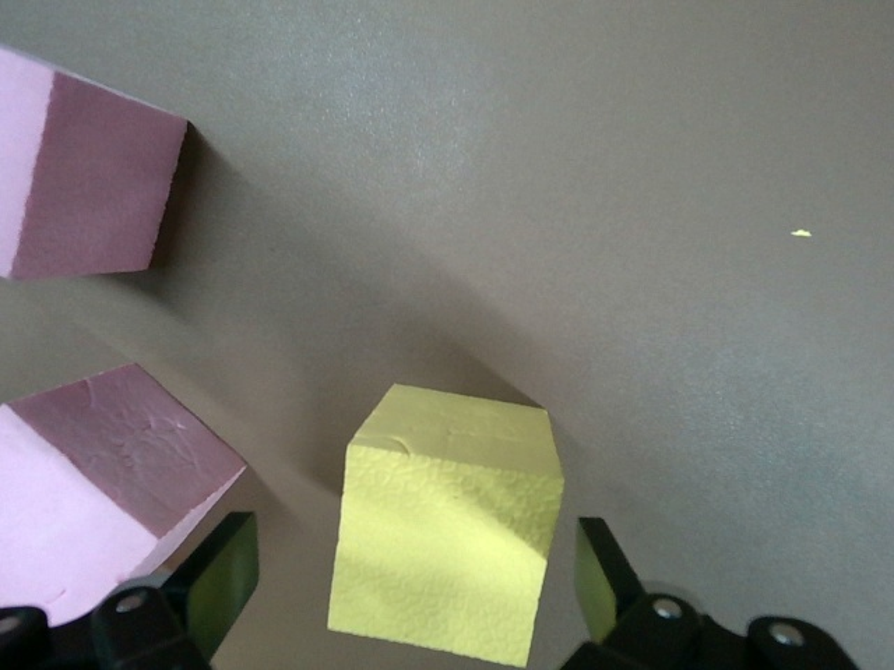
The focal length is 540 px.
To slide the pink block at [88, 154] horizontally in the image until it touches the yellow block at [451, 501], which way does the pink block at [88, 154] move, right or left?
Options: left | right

right

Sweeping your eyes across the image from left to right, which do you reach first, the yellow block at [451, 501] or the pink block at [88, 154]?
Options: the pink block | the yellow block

the pink block

